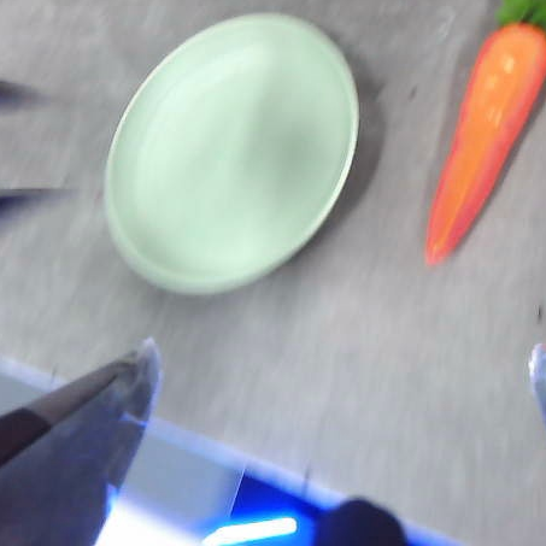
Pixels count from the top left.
For the fingers to point straight at the carrot seen at (510, 72), how much horizontal and vertical travel is needed?
A) right by 91 millimetres and up by 57 millimetres
B) left by 91 millimetres and up by 57 millimetres
C) right by 91 millimetres and down by 57 millimetres
D) left by 91 millimetres and down by 57 millimetres
A
Must the jaws be moved left so they line up with the green plate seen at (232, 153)?
A) No
B) Yes
B
How far in front of the end effector tip, along its axis, is the green plate?
A) 1253 millimetres
B) 2606 millimetres
C) 290 millimetres
D) 603 millimetres
C
